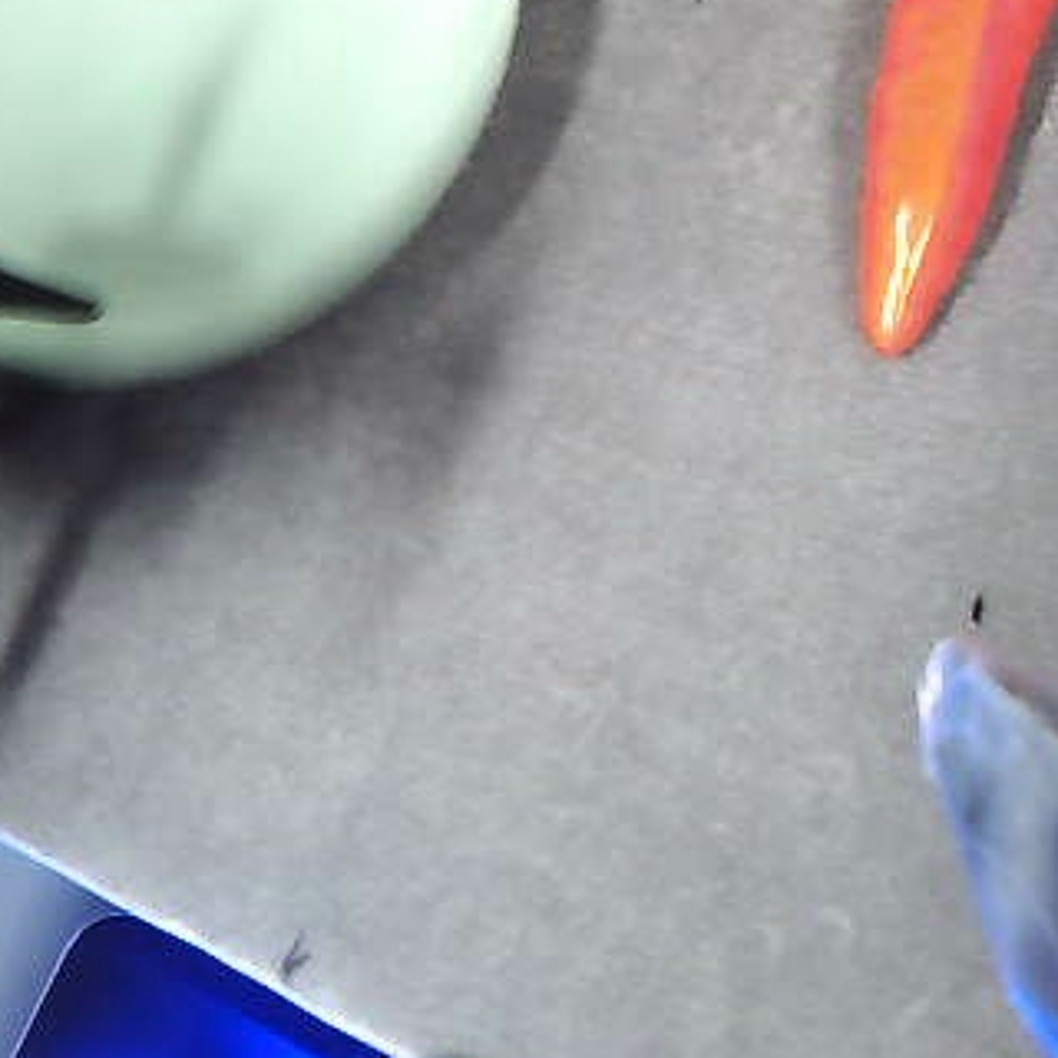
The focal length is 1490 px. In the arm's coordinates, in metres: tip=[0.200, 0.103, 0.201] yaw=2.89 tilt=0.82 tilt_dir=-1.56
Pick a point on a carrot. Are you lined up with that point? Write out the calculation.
Carrot: at (983, 8)
Spot straight below the gripper: (670, 895)
Error right in the image ≈ 0.081 m
Error up in the image ≈ 0.172 m
Image right, in the arm's axes = (cos(yaw), sin(yaw)) = (cos(2.89), sin(2.89)) = (-0.969, 0.249)
Image up, in the arm's axes = (-sin(yaw), cos(yaw)) = (-0.249, -0.969)
Move = error right × image right + error up × image up = 0.081 × (-0.969, 0.249) + 0.172 × (-0.249, -0.969) = (-0.121, -0.146) m
Target = tip + move = (0.200, 0.103) + (-0.121, -0.146) = (0.079, -0.043) m
Distance to move = √((-0.121)² + (-0.146)²) = 0.190 m
Lined up (within 0.02 m)? 0.190 ≥ 0.02, so no
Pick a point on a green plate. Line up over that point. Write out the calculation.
Green plate: at (200, 8)
Spot straight below the gripper: (670, 895)
Error right in the image ≈ -0.115 m
Error up in the image ≈ 0.237 m
Image right, in the arm's axes = (cos(yaw), sin(yaw)) = (cos(2.89), sin(2.89)) = (-0.969, 0.249)
Image up, in the arm's axes = (-sin(yaw), cos(yaw)) = (-0.249, -0.969)
Move = error right × image right + error up × image up = -0.115 × (-0.969, 0.249) + 0.237 × (-0.249, -0.969) = (0.052, -0.258) m
Target = tip + move = (0.200, 0.103) + (0.052, -0.258) = (0.252, -0.155) m
Distance to move = √(0.052² + (-0.258)²) = 0.263 m
Already lined up (within 0.02 m)? 0.263 ≥ 0.02, so no
